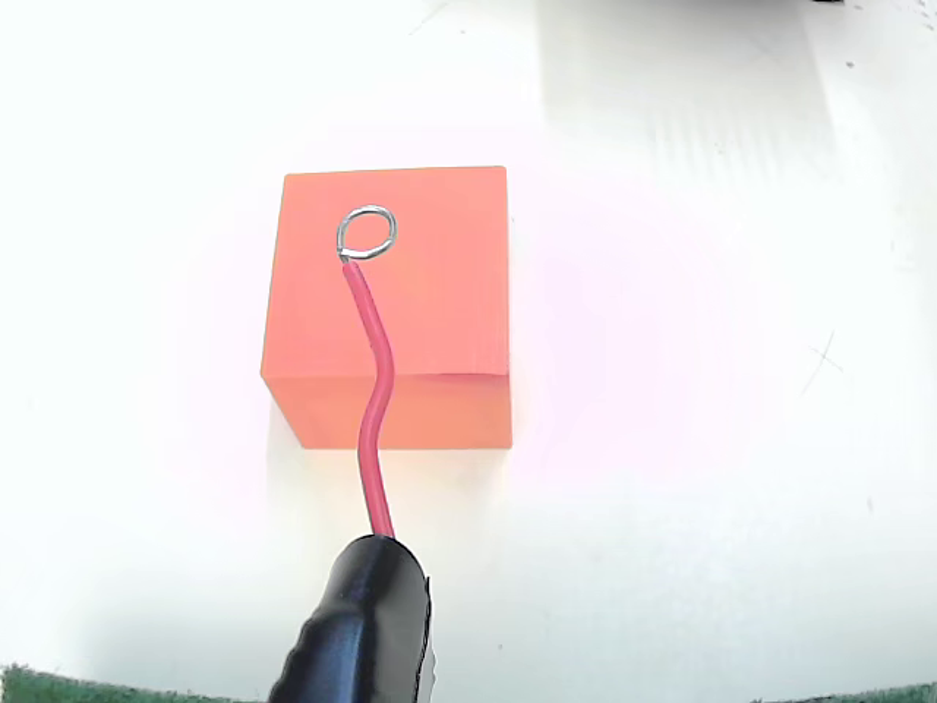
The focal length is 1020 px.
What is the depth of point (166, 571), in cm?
24.1
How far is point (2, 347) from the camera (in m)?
0.273
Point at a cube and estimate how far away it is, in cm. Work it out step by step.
Position in the image: (423, 314)
Endpoints: (269, 311), (509, 307)
Size in pixels = √((509 − 269)² + (311 − 307)²) = 240 px
True size ≈ 5.2 cm
Depth = focal length × true size ÷ size in pixels = 1020 × 5.2 ÷ 240 = 22.1 cm
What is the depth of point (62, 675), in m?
0.221
